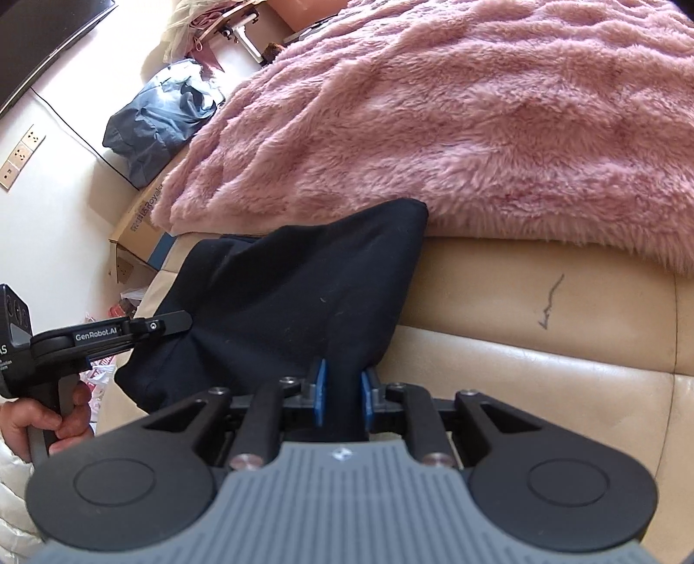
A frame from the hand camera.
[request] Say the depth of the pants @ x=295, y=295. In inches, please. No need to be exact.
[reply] Looks like 8 in.
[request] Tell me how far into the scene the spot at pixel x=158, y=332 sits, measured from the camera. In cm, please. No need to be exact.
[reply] 22 cm from the camera.
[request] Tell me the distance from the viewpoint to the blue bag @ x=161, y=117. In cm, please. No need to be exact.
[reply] Roughly 90 cm.
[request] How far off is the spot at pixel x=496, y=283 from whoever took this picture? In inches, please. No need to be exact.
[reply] Roughly 7 in.
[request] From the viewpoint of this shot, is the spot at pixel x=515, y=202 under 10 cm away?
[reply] no
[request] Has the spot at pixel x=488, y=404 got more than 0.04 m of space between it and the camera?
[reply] yes
